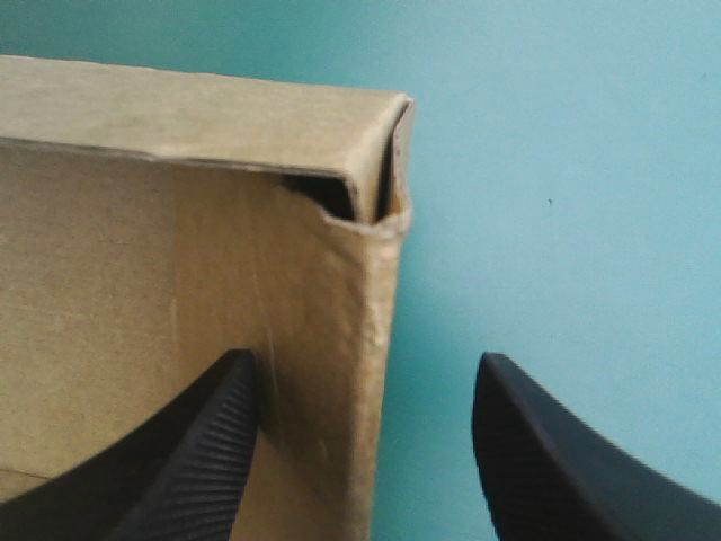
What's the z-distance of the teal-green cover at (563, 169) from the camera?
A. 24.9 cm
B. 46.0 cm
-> A
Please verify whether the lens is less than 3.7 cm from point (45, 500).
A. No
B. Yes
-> A
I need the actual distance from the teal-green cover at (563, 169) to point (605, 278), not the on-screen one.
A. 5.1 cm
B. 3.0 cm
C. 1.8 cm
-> A
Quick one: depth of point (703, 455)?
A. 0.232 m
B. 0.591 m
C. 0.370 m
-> A
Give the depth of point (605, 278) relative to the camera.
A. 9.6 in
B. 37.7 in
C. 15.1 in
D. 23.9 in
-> A
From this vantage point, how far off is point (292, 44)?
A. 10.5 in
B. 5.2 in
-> A
